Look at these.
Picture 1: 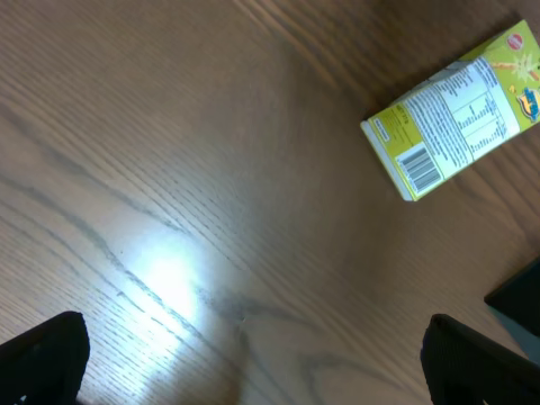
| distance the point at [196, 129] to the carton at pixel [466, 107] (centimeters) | 22.2 |
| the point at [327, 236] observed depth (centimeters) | 33.8 |
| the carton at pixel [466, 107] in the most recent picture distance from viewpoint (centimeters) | 29.6 |
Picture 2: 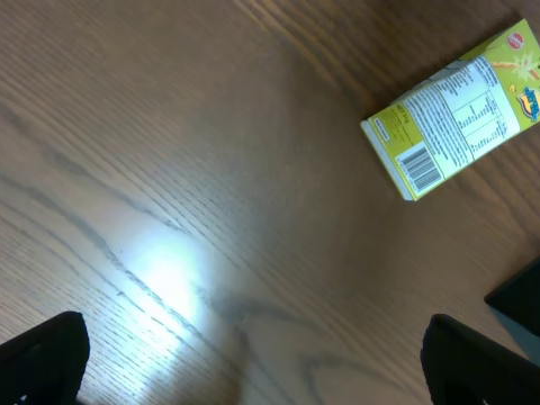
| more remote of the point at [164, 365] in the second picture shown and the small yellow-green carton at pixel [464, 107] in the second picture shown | point at [164, 365] in the second picture shown |
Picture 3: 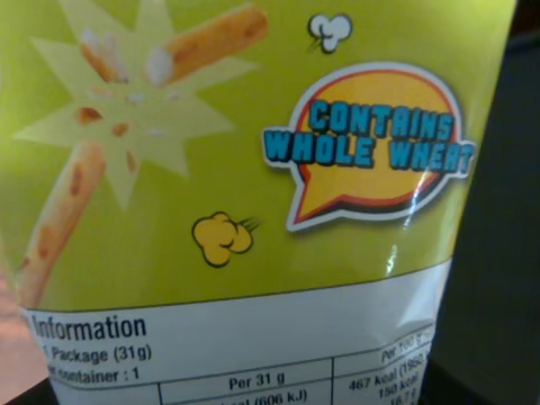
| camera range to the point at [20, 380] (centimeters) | 19.7 |
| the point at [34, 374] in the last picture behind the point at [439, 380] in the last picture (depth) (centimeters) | 13.4 |
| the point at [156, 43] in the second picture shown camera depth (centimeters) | 30.7 |
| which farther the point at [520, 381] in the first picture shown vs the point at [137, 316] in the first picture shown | point at [137, 316] in the first picture shown |
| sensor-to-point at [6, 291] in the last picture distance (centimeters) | 18.6 |
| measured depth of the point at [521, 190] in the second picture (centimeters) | 34.2 |
